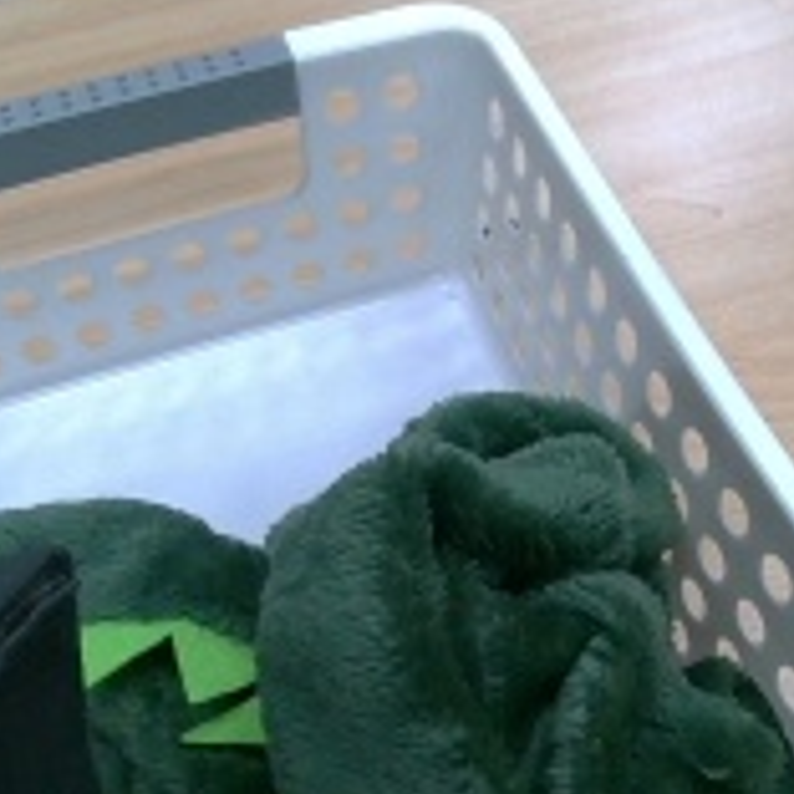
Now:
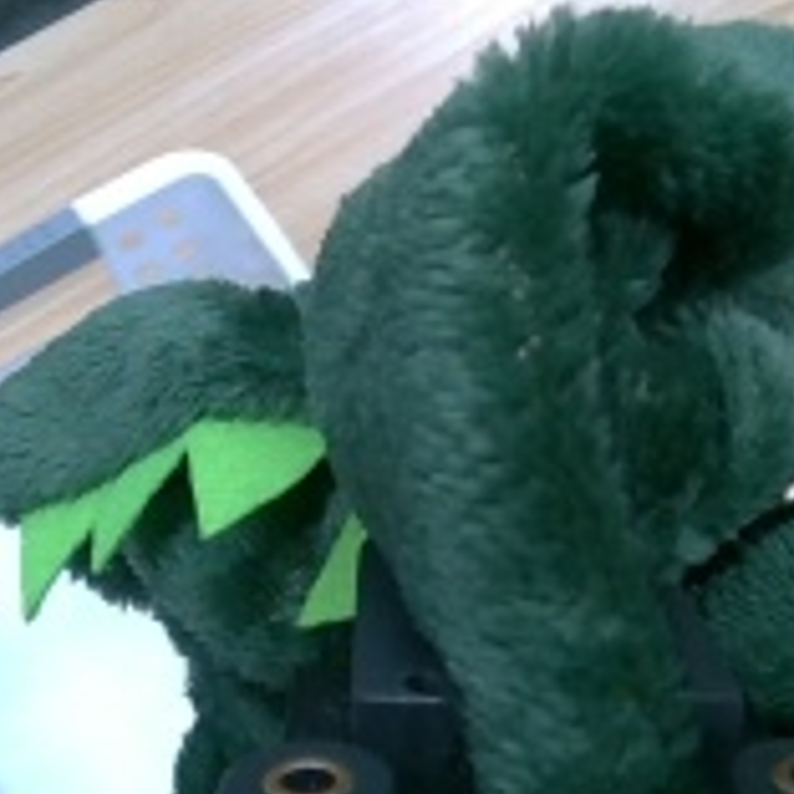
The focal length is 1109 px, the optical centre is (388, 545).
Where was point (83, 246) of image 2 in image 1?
[282, 91]
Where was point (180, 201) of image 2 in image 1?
[419, 68]
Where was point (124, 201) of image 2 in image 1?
[350, 44]
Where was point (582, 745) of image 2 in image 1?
moved
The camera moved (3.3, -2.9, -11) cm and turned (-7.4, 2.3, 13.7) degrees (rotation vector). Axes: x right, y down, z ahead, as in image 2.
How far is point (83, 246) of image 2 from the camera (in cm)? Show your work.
In image 1: (282, 91)
Lens distortion: small
Without the rotation = (282, 91) rotated by (7.4, -2.3, -13.7) degrees = (99, -42)
Shift in y = -42 − 246 = -288 px
Pixels from centre = -42 − 545 = -587 px
Depth = (focal length × move down − pixels from centre × move ahead) / shift = (1109 × (-2.9) − (-587) × (-11)) / (-288) = (-3216.1 − 6457) / (-288) = -9673.1 / (-288) = 33.6 cm
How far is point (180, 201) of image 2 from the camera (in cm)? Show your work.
In image 1: (419, 68)
Lens distortion: small
Without the rotation = (419, 68) rotated by (7.4, -2.3, -13.7) degrees = (236, -100)
Shift in y = -100 − 201 = -301 px
Pixels from centre = -100 − 545 = -645 px
Depth = (focal length × move down − pixels from centre × move ahead) / shift = (1109 × (-2.9) − (-645) × (-11)) / (-301) = (-3216.1 − 7095) / (-301) = -10311.1 / (-301) = 34.3 cm
